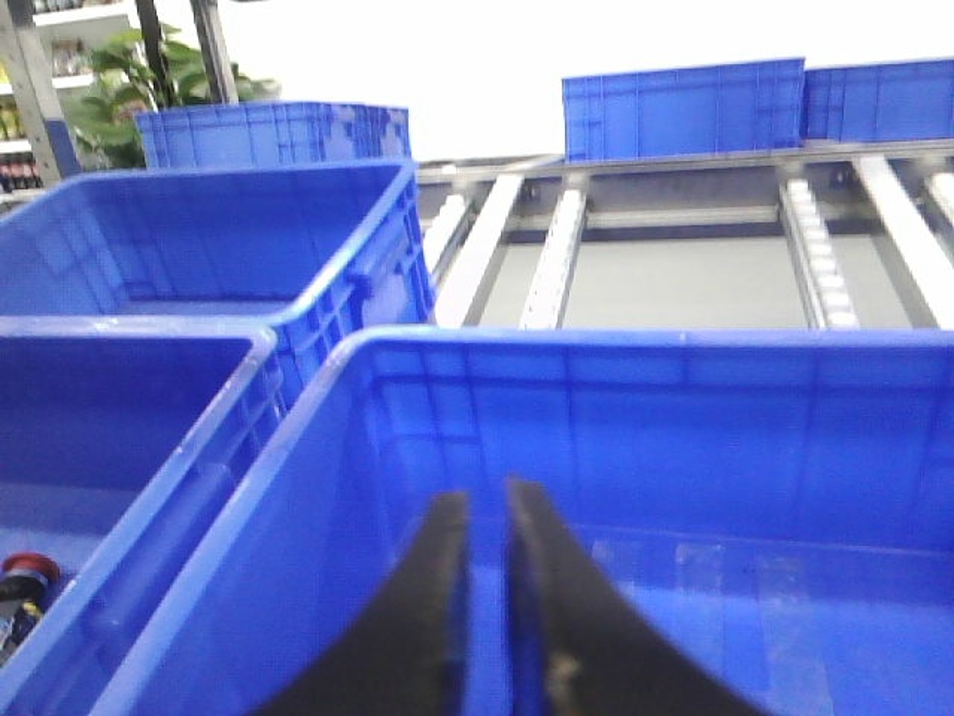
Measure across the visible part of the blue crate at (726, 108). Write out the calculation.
Physical size ~ 42.1 cm
Edge pixels: (565, 120), (800, 102)
Size in pixels = sqrt((800 - 565)**2 + (120 - 102)**2) = 236 px
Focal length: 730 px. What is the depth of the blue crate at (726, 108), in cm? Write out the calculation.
Depth = focal length * physical size / size in pixels = 730 * 42.1 / 236 = 130.2 cm
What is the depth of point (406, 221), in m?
0.720
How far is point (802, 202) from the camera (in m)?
0.974
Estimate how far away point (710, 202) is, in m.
1.064
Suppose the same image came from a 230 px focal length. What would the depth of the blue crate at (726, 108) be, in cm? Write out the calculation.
Depth = focal length * physical size / size in pixels = 230 * 42.1 / 236 = 41.0 cm
